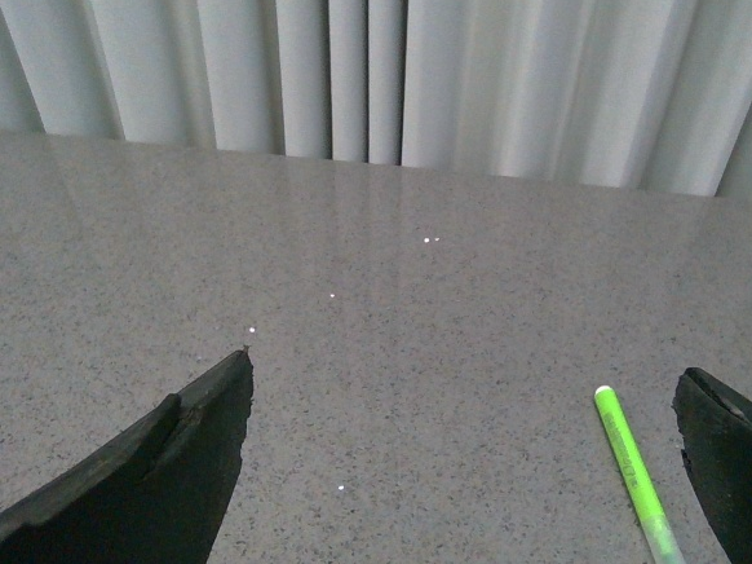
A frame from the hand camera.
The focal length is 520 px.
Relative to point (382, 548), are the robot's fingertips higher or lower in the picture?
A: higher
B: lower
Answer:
A
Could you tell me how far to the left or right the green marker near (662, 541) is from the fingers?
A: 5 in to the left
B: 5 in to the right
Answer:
B
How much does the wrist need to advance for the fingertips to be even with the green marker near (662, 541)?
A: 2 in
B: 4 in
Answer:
B
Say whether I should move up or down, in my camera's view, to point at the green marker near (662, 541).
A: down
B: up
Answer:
A
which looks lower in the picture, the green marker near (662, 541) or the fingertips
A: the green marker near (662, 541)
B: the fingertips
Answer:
A
